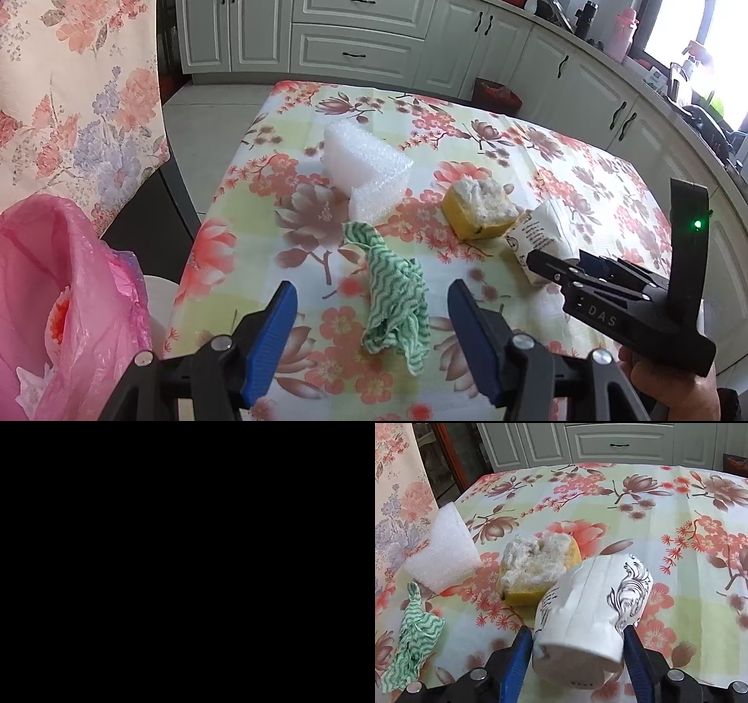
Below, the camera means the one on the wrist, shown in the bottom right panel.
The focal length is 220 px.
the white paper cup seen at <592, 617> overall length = 81 mm
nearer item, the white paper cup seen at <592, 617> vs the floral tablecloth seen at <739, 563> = the white paper cup
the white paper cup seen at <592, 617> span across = 47 mm
